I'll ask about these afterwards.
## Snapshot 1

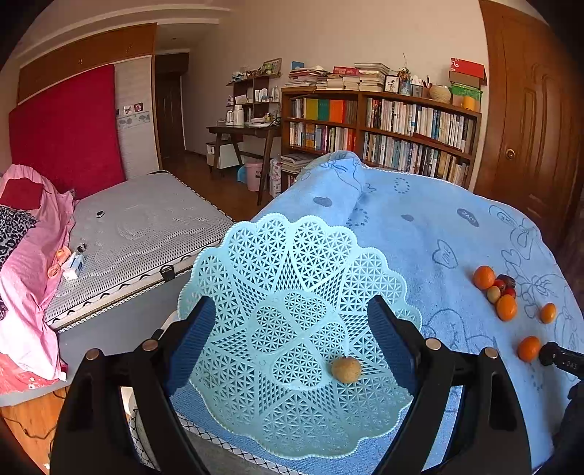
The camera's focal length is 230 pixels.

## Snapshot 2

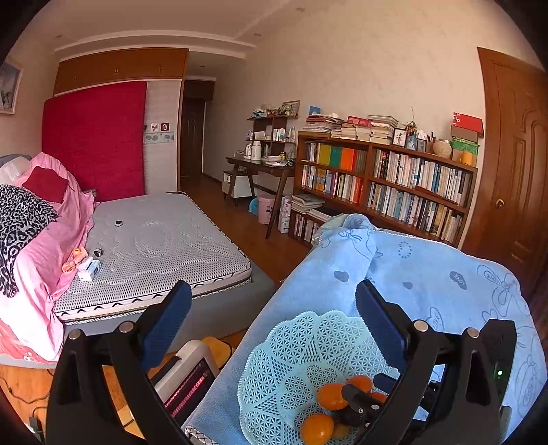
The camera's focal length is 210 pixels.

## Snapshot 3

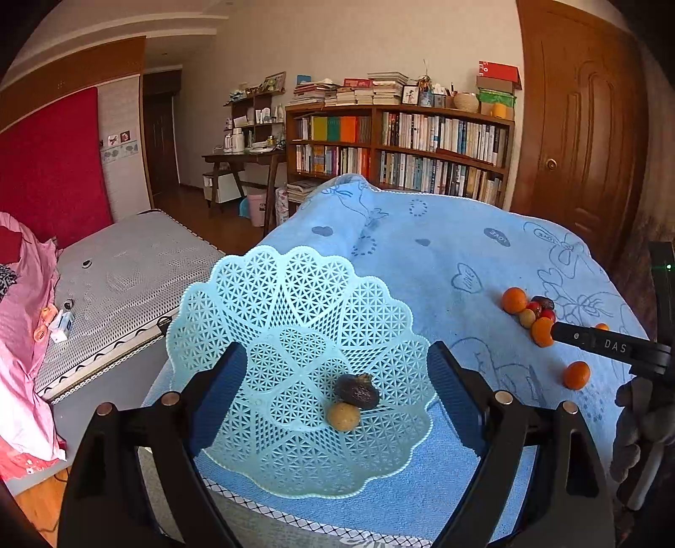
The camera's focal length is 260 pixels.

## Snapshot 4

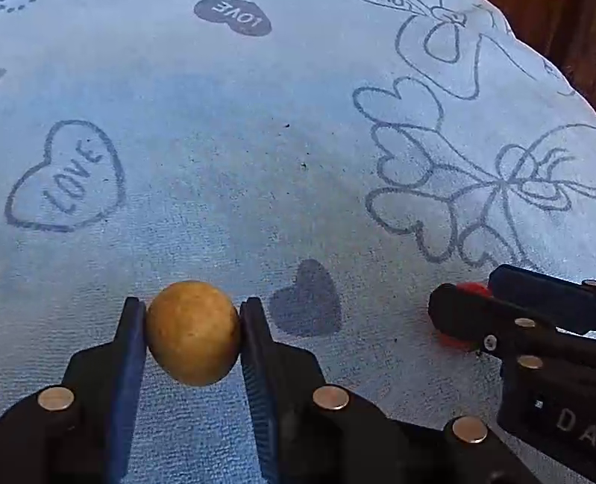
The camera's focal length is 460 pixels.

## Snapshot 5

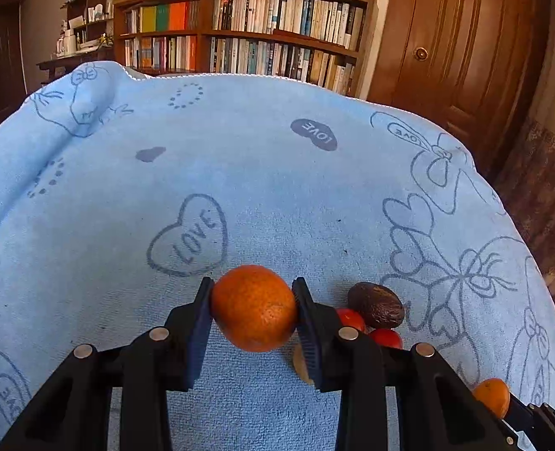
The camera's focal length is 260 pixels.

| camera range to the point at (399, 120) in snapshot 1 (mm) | 1194 |
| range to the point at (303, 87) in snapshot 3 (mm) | 1537 |
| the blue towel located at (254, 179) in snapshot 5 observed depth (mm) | 243 |
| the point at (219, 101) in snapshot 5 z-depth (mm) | 353 |
